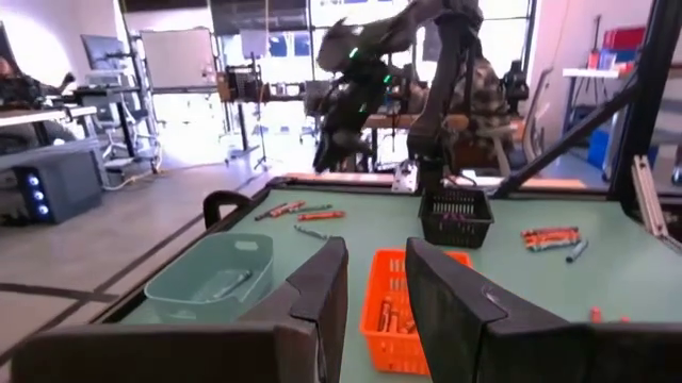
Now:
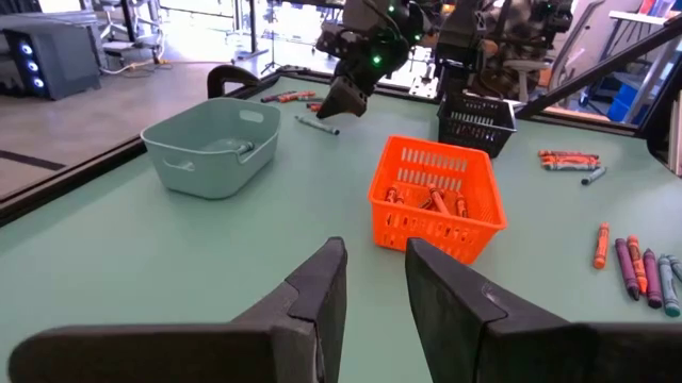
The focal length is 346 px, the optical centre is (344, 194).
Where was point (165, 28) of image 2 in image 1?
[162, 139]
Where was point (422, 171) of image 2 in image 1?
hidden
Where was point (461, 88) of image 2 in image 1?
[438, 179]
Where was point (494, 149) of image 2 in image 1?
[478, 239]
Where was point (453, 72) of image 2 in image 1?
[428, 166]
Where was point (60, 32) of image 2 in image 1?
[65, 161]
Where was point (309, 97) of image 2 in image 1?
[299, 207]
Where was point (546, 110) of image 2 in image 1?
[521, 186]
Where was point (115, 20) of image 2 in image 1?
[116, 139]
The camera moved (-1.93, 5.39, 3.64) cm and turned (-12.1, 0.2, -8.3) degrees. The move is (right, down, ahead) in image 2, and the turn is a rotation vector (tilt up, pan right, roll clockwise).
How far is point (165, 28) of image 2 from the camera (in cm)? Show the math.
Same point in image 1: (162, 139)
Lens distortion: small
Without the rotation = (162, 139) rotated by (12.1, -0.2, 8.3) degrees = (164, 32)
Disparity in y = 32 - 28 = 4 px, too small to triangulate
Depth ≈ 364.0 cm
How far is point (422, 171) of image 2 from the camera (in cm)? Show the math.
Same point in image 1: hidden, so can't triangulate
Depth ≈ 42.1 cm
